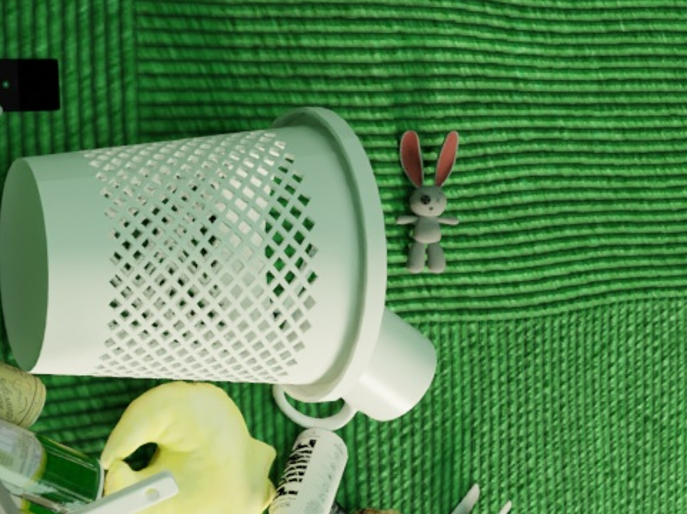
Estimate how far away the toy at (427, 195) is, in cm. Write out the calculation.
Edge pixels: (415, 132), (413, 274)
Physical span ≈ 11.1 cm
Apparent span = √((415 - 413)² + (274 - 132)²) = 142 px
Focal length ≈ 1310 px
Depth = focal length × physical span / apparent span = 1310 × 11.1 / 142 = 102.4 cm
